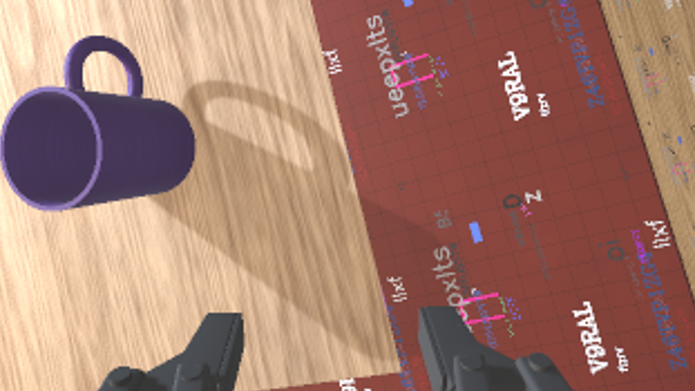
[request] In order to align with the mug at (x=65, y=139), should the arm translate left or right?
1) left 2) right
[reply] 1
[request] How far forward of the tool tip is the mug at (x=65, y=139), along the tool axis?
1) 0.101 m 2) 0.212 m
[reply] 2
